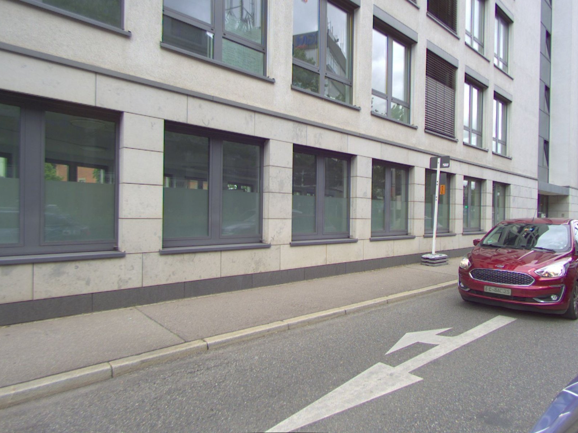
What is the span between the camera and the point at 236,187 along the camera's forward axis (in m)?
6.74

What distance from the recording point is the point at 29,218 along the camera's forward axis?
464 centimetres

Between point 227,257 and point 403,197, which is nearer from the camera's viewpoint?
point 227,257

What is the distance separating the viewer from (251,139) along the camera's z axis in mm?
6863

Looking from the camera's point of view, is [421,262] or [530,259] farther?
[421,262]

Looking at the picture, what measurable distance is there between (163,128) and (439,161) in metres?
7.91

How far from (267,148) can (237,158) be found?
391 cm

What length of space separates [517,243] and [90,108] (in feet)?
23.4

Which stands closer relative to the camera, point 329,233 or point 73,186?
point 73,186

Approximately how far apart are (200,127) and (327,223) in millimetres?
3679

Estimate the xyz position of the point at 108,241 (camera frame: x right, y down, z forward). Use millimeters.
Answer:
(-2659, 356, 5258)

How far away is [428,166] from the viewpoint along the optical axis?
11.2m

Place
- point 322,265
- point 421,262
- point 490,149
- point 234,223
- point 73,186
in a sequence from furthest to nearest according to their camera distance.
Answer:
point 490,149, point 421,262, point 322,265, point 234,223, point 73,186

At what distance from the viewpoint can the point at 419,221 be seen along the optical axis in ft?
35.0

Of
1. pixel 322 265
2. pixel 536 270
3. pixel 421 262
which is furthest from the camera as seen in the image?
pixel 421 262

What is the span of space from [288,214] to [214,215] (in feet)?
5.30

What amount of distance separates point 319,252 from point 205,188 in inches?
115

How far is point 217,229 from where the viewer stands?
6442 mm

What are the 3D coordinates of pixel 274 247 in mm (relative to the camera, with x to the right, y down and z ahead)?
(-280, 583, 7054)

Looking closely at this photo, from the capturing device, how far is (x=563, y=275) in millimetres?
5205

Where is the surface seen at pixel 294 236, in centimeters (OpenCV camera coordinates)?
(13, 42, 766)

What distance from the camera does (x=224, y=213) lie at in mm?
6547

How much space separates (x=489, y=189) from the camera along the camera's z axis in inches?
553
